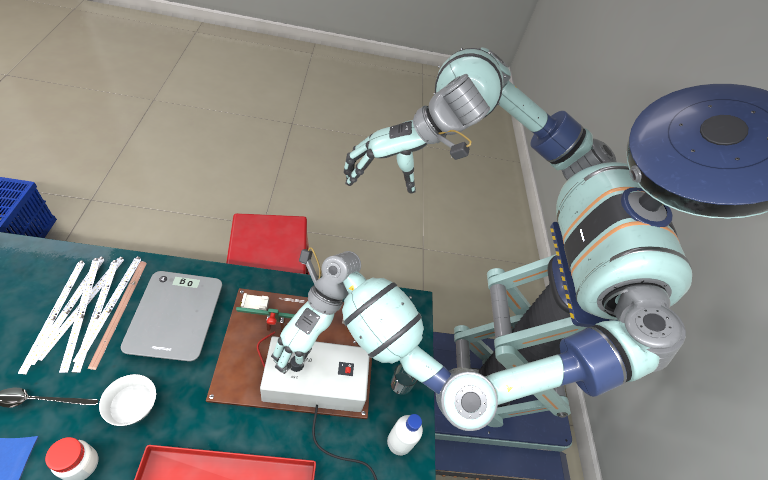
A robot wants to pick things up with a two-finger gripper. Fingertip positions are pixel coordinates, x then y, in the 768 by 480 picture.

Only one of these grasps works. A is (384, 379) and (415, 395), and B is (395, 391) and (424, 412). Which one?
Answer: A

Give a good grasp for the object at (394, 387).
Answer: [[386, 383], [412, 393]]

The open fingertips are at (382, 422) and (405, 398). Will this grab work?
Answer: No

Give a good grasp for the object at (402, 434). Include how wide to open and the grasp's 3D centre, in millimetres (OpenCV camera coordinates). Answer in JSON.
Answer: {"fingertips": [[392, 420], [430, 430]], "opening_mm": 78, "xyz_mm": [54, 367, 903]}

